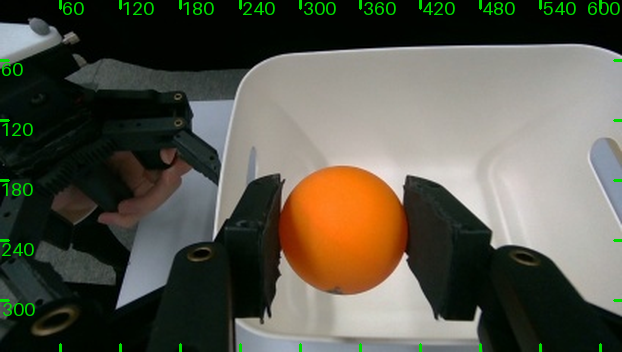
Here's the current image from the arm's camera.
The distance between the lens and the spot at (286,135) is 28.3 centimeters.
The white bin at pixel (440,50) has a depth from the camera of 22.9 centimeters.
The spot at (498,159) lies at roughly 32.1 centimeters from the camera.
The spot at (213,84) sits 132.2 centimeters from the camera.
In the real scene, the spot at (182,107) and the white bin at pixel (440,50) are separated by 18.5 centimeters, point to point.
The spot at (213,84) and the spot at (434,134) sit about 119.2 centimeters from each other.
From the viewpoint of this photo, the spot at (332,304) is 27.9 centimeters away.
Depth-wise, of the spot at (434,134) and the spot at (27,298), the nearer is the spot at (27,298).
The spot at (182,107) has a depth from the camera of 21.1 centimeters.
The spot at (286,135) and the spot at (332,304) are 15.4 centimeters apart.
